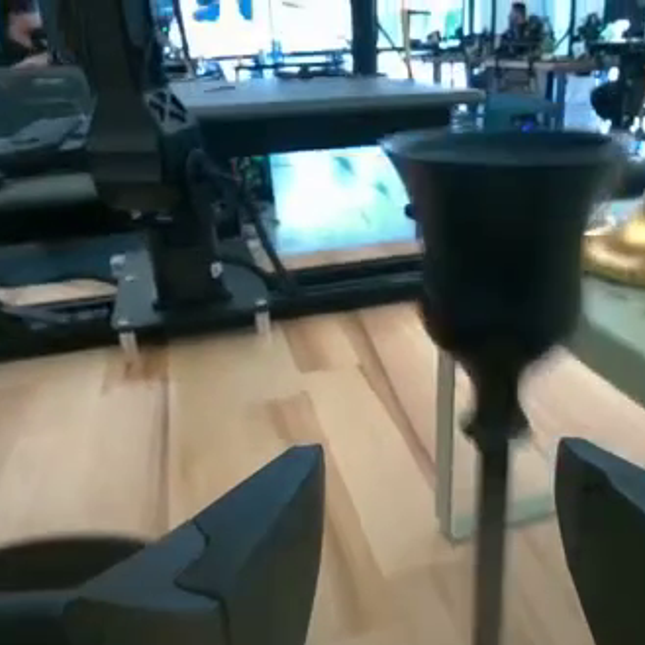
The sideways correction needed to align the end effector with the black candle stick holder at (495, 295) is 0.4 centimetres right.
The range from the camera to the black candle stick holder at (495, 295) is 8.4 centimetres.
